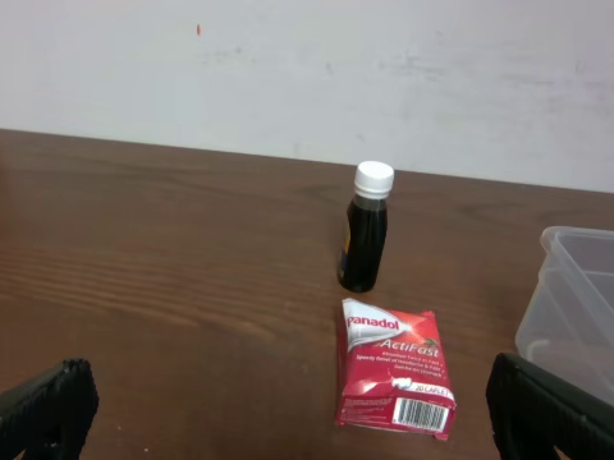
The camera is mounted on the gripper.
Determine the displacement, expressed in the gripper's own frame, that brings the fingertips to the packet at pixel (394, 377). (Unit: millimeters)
right 69, down 119 and forward 116

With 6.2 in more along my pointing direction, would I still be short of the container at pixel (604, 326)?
no

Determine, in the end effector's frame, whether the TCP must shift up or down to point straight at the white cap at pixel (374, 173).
down

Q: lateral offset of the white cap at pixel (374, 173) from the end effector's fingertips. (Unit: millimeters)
right 71

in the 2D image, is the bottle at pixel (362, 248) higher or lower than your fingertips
higher

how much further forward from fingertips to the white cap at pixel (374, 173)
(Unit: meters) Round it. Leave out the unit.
0.24

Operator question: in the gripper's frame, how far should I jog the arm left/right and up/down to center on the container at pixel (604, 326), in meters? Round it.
right 0.18 and down 0.07

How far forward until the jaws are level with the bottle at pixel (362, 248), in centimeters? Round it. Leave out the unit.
23

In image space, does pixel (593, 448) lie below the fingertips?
yes

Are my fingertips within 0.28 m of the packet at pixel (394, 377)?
yes

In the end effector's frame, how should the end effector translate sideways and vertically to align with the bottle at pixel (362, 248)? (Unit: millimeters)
right 67 and down 93

